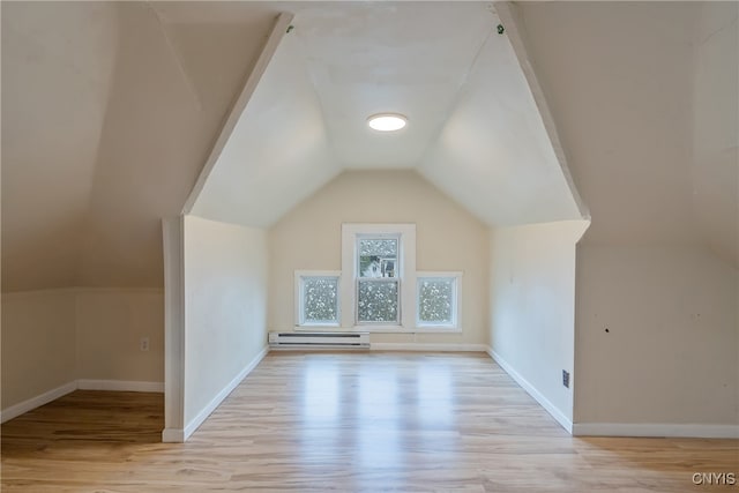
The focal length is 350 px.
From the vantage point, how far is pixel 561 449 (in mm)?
2145

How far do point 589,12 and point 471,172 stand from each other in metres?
1.58

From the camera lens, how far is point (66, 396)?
9.54 ft

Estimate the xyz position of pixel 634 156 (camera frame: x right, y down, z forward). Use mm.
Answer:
(1443, -490, 1894)

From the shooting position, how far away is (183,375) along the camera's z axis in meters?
2.23

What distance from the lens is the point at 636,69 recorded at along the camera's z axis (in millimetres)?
1651

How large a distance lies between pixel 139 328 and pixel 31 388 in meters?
0.78

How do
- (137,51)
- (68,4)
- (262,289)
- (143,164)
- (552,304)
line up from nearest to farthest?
(68,4) → (137,51) → (143,164) → (552,304) → (262,289)

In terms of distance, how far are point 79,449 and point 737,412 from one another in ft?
13.8

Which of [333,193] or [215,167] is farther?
[333,193]

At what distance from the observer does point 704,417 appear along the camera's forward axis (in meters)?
2.29

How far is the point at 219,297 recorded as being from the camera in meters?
2.76

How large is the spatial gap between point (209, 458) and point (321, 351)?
2139 millimetres

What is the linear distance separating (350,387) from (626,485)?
1965mm

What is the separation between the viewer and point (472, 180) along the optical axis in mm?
3227

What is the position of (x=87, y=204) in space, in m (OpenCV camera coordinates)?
(-1.80, -0.27, 2.22)

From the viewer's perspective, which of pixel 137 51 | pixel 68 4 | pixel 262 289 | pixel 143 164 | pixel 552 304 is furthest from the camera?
pixel 262 289

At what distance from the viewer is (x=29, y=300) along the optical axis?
8.62 feet

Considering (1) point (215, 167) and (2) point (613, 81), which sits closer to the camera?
(2) point (613, 81)

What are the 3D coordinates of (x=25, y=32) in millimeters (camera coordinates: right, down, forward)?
(-1315, -818, 1331)

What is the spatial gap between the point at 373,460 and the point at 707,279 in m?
2.43

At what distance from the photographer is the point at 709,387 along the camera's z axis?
2.29 metres
